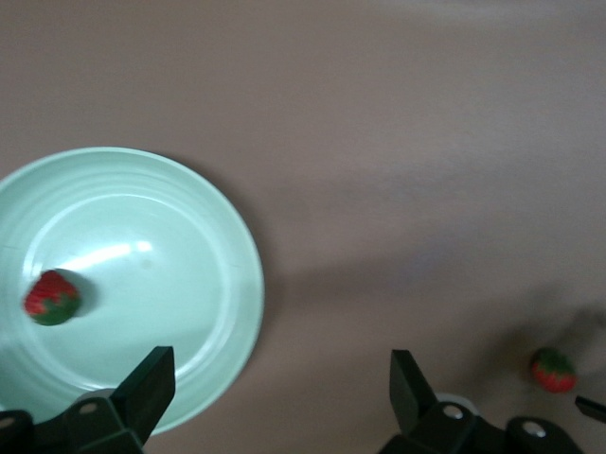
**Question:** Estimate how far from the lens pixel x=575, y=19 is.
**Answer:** 32.5 centimeters

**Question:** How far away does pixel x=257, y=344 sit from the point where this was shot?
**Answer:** 28.5 centimeters

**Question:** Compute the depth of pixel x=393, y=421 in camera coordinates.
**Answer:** 30.6 centimeters

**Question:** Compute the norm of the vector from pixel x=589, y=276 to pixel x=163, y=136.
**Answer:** 38.8 centimeters

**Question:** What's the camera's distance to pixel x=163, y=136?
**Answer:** 27.1 centimeters

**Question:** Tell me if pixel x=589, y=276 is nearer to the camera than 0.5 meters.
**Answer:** yes

